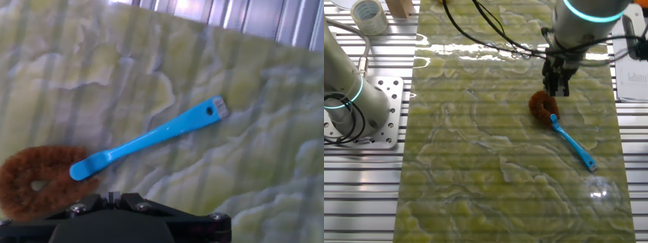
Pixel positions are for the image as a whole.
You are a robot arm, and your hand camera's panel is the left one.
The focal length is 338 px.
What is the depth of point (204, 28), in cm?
38.2
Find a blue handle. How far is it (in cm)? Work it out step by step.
Location: (157, 135)
Opposite edges: (70, 176), (225, 104)
Apparent size = sqrt((225 - 70)**2 + (176 - 104)**2) = 171 px
Physical size ~ 18.4 cm
Distance from the camera = focal length * physical size / apparent size = 338 * 18.4 / 171 = 36.4 cm
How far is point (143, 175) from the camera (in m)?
0.387
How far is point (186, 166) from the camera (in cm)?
38.7
